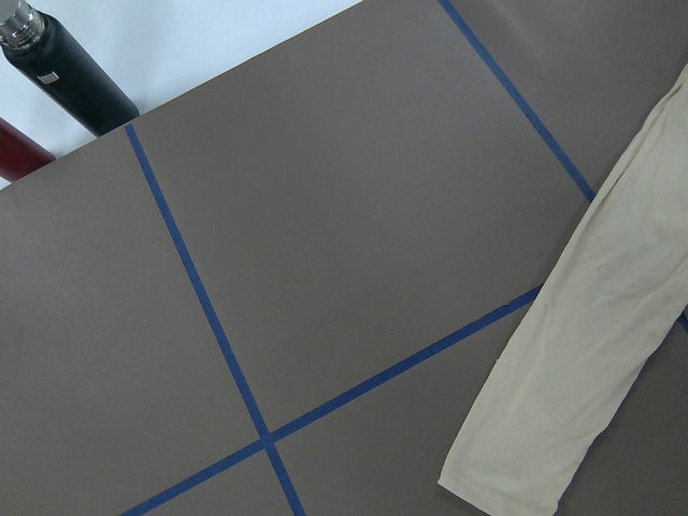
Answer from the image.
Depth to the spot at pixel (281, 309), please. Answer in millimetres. About 512 millimetres from the camera.
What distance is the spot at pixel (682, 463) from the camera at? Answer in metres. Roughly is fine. The depth is 0.44 metres.
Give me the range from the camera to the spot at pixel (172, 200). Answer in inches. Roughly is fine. It's roughly 22 inches from the lens.
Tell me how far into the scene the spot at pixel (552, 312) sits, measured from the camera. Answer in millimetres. 479 millimetres from the camera.
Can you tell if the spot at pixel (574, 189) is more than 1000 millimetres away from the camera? Nope
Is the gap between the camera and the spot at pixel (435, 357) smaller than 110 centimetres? Yep
